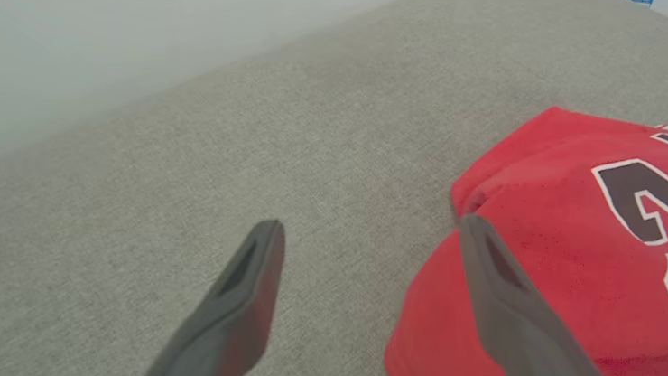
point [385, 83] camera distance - 36.1 centimeters
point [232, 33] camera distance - 57.6 centimeters
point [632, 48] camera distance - 39.0 centimeters
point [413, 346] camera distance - 18.9 centimeters
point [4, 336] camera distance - 24.0 centimeters
